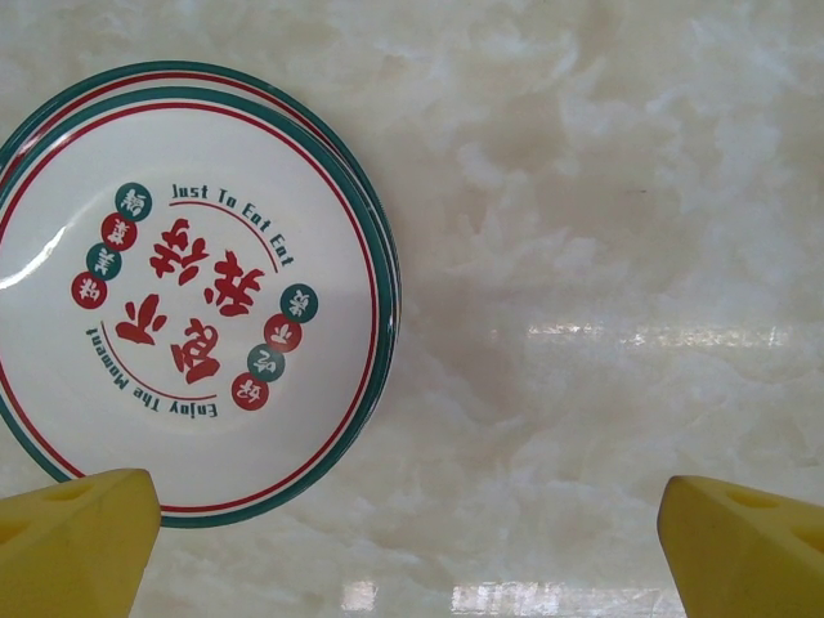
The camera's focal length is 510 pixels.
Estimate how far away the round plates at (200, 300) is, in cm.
22.1
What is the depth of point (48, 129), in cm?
21.4
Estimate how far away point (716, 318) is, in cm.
23.3
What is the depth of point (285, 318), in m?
0.217
